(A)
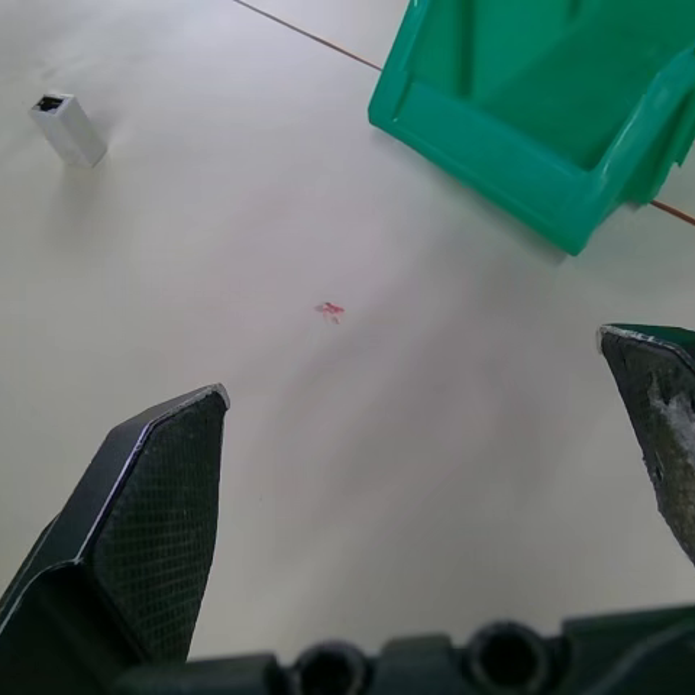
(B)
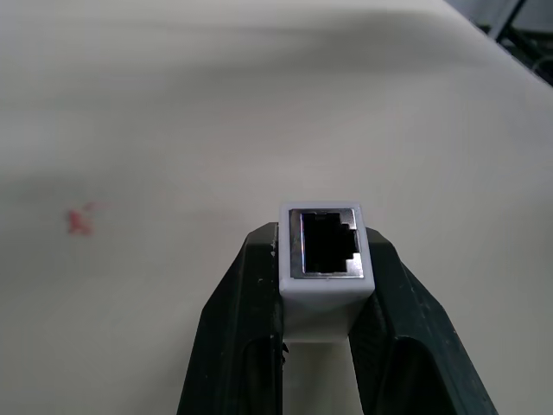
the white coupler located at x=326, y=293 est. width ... 18 mm
